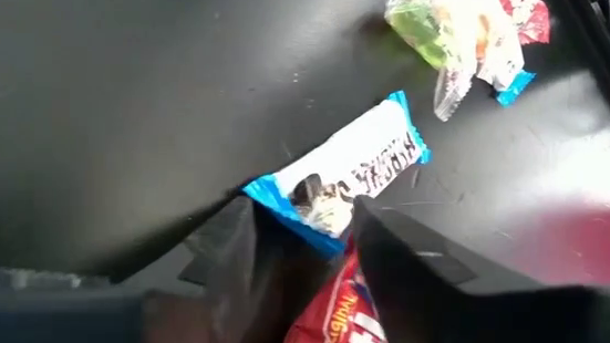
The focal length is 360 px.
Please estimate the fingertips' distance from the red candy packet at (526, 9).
About 20.7 centimetres
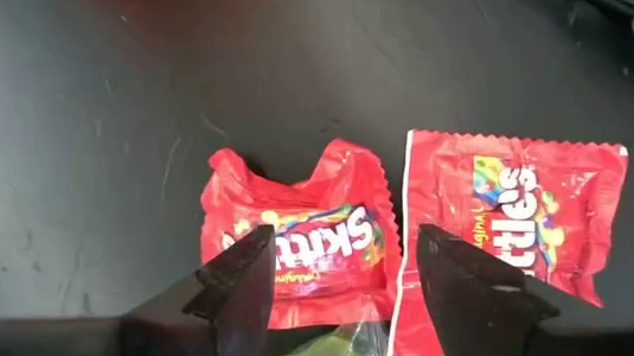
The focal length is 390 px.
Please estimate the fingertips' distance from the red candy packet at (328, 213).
About 2.9 centimetres
